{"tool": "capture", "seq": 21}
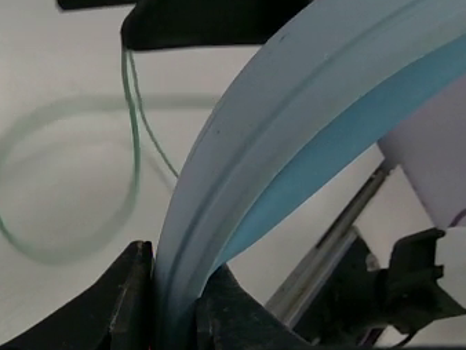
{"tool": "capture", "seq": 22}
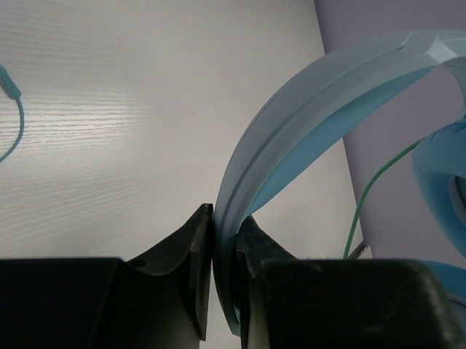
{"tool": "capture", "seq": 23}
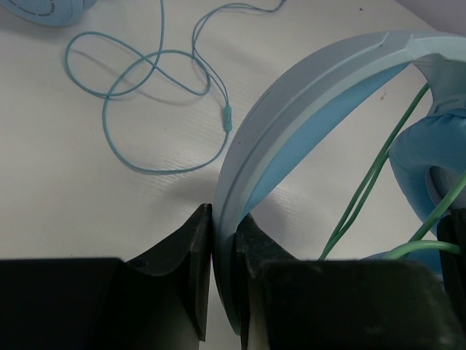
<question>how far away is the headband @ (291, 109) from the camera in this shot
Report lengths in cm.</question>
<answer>about 9.9cm</answer>
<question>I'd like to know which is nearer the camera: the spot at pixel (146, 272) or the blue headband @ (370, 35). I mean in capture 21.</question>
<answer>the blue headband @ (370, 35)</answer>
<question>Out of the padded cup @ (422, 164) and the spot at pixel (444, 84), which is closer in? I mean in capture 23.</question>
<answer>the spot at pixel (444, 84)</answer>
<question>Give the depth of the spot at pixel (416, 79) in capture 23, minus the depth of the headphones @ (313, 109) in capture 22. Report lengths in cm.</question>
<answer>34.4cm</answer>
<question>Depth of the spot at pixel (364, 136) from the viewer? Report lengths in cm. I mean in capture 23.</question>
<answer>about 36.6cm</answer>
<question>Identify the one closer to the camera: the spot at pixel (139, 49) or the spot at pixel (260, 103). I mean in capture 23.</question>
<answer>the spot at pixel (260, 103)</answer>
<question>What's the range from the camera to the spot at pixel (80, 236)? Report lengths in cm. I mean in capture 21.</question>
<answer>about 42.5cm</answer>
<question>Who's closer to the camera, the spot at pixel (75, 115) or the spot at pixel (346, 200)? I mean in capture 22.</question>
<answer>the spot at pixel (75, 115)</answer>
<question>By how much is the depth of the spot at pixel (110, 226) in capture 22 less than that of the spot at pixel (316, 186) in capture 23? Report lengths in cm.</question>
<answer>5.0cm</answer>
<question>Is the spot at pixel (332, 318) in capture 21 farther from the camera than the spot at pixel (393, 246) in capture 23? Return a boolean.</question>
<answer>true</answer>
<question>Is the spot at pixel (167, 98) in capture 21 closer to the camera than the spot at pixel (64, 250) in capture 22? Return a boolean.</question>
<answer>false</answer>
